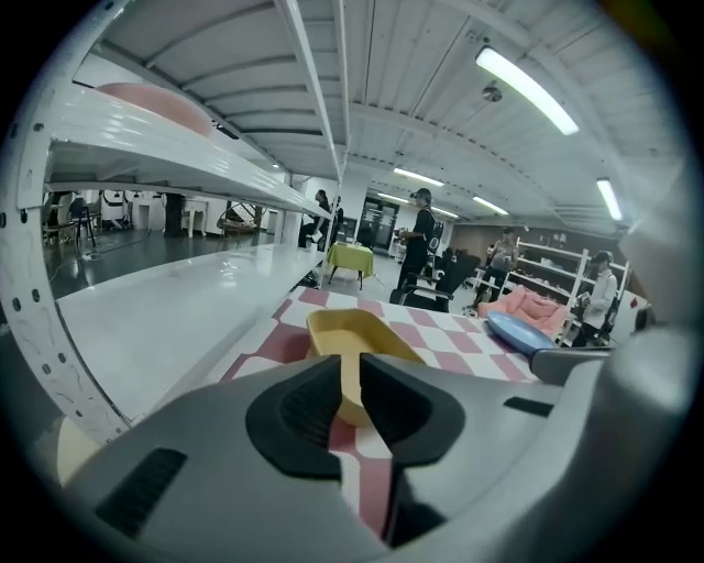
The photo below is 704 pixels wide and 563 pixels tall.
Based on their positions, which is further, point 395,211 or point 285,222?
point 395,211

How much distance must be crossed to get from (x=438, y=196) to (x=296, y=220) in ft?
15.42

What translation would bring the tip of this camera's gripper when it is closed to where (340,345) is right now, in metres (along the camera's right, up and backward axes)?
(-0.021, -0.054, -0.132)

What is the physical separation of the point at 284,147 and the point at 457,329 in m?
1.40

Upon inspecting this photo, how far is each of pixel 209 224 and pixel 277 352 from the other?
386.0 cm

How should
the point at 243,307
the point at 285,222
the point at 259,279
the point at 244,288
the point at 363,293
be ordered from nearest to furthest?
the point at 243,307, the point at 244,288, the point at 259,279, the point at 285,222, the point at 363,293

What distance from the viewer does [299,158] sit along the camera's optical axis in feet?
3.79

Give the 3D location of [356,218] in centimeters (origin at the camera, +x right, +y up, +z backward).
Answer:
(23.6, 175.9, -490.7)

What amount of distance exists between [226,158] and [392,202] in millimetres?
5431

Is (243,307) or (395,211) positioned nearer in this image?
(243,307)

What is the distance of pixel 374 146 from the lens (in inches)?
121.18

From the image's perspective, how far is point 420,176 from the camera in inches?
126.39

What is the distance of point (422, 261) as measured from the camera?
2.12 meters

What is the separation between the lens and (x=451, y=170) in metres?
3.11

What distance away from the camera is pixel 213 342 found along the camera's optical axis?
290 mm

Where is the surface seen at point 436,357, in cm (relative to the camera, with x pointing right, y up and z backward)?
(15.2, -14.4, -25.4)

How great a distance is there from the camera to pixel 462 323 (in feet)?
1.32

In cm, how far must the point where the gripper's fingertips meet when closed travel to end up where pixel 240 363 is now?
16.4

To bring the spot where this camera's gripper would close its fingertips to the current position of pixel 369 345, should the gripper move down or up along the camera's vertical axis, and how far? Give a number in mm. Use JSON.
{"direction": "down", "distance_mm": 61}

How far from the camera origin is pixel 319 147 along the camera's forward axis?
895mm

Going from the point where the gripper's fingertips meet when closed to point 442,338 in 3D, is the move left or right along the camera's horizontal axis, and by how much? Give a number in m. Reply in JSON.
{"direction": "right", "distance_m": 0.195}

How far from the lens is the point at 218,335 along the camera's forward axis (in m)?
0.31

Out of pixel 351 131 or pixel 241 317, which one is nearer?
pixel 241 317

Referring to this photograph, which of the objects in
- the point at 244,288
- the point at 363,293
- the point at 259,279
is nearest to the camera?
the point at 244,288

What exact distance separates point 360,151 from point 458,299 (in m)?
4.17

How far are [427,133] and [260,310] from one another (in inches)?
120.55

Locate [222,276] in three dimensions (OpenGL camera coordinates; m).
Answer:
(-0.549, -0.004, -0.620)
